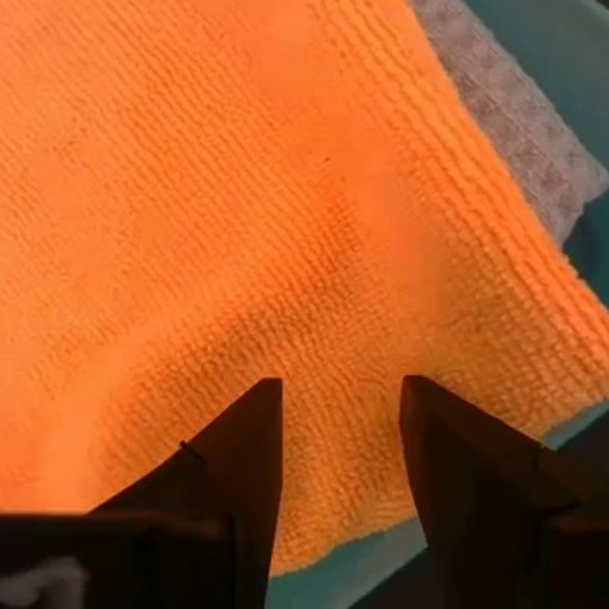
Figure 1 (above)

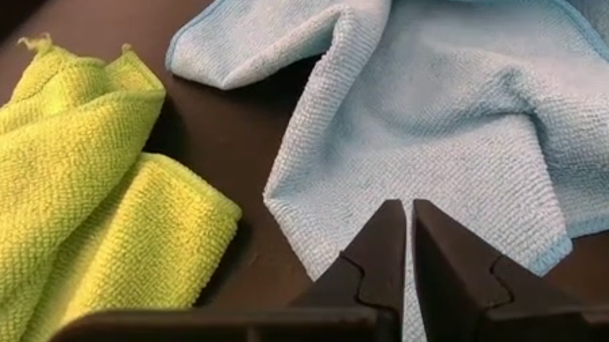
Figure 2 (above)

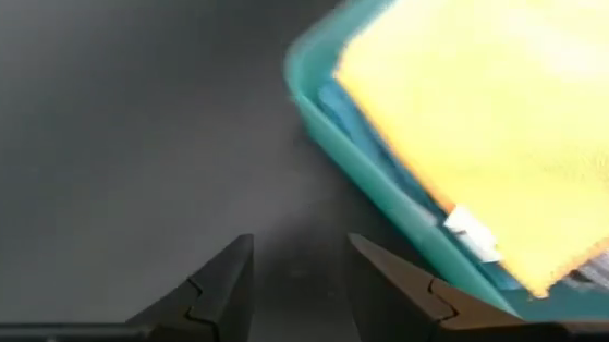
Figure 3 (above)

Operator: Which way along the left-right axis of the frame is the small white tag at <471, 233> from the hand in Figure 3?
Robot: right
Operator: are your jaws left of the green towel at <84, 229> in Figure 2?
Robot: nope
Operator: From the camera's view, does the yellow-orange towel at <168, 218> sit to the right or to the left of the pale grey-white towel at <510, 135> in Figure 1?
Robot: left
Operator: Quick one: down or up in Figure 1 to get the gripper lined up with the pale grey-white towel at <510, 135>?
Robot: up
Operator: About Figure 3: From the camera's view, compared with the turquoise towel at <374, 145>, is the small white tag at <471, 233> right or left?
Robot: right
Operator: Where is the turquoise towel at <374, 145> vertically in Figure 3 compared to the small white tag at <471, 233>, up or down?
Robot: up
